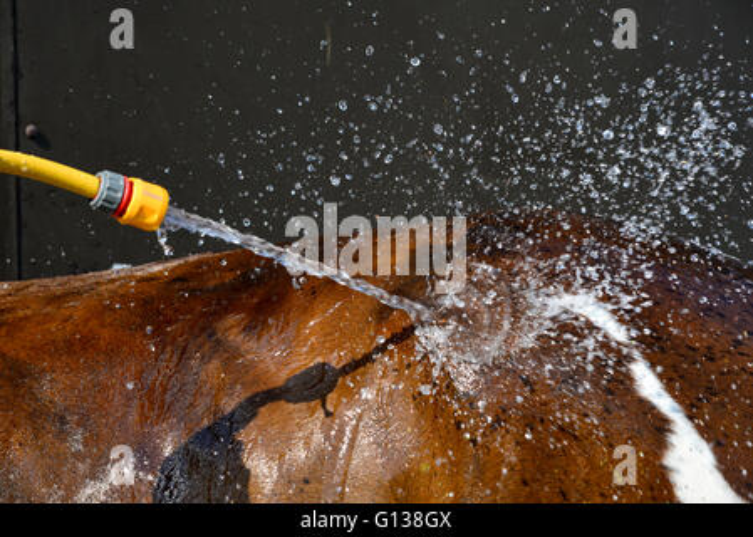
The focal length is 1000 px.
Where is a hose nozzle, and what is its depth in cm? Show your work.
Pixel: (131, 200)
Endpoints: (99, 187), (165, 213)
Span in the image = √((165 − 99)² + (213 − 187)²) = 71 px
True span ≈ 6.0 cm
Depth = focal length × true span / span in the image = 1000 × 6.0 / 71 = 84.5 cm
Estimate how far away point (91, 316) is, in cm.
107.9
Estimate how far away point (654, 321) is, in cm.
100.5
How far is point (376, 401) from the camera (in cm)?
97.4
